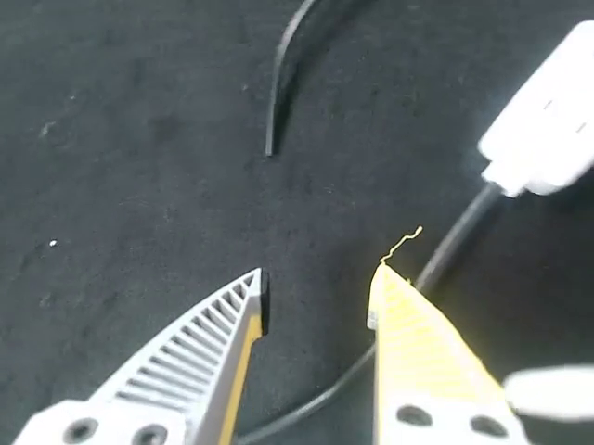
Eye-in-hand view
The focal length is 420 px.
* **closer: the spot at pixel (420,382) or the spot at pixel (522,136):** The spot at pixel (420,382).
* **point-to-point distance the spot at pixel (522,136)–the spot at pixel (394,18):** 7 cm.
* **which farther the spot at pixel (269,27) vs the spot at pixel (426,362):** The spot at pixel (269,27).
* **deeper object, the spot at pixel (530,424) vs the spot at pixel (132,102):** The spot at pixel (132,102).
* **Euclidean distance the spot at pixel (426,362) to the spot at pixel (132,102):** 16 cm.
* **the spot at pixel (394,18) distance from lens:** 17 cm.
